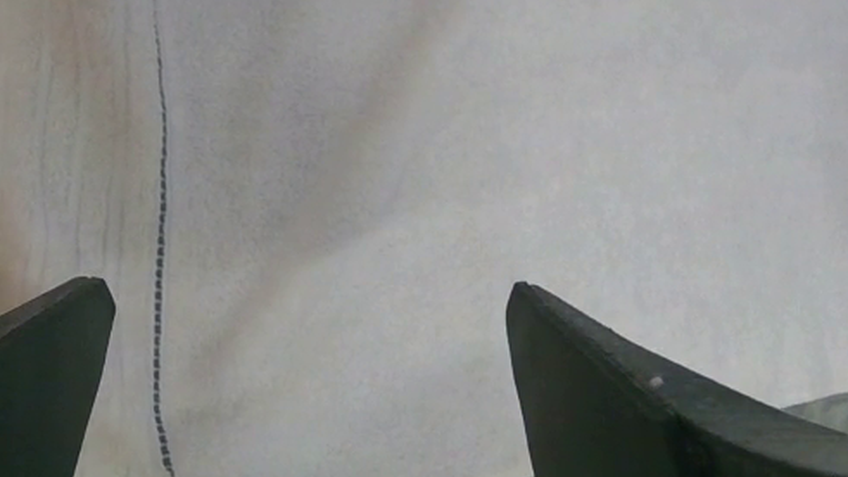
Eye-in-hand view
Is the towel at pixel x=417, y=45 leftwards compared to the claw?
No.

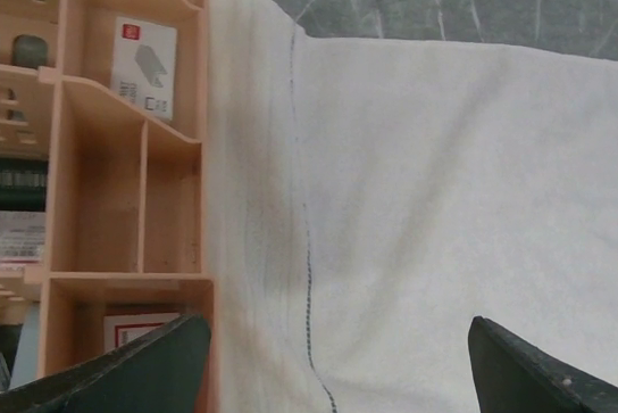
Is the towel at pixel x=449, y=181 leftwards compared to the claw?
No.

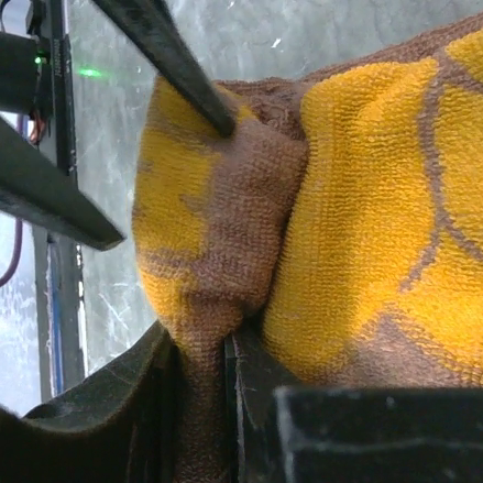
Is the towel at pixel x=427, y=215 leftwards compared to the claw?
No.

